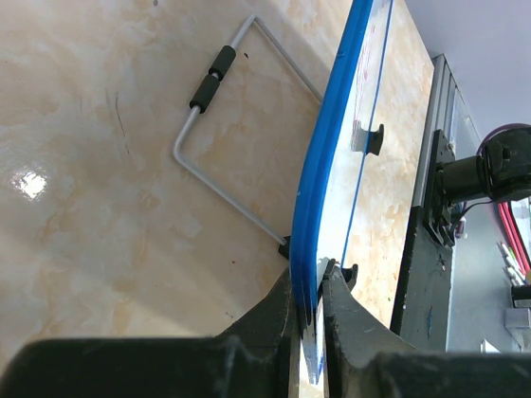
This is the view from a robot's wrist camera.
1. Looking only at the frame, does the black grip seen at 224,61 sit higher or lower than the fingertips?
higher
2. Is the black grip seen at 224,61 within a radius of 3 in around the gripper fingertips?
no
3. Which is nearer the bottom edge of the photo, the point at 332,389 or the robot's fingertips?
the point at 332,389
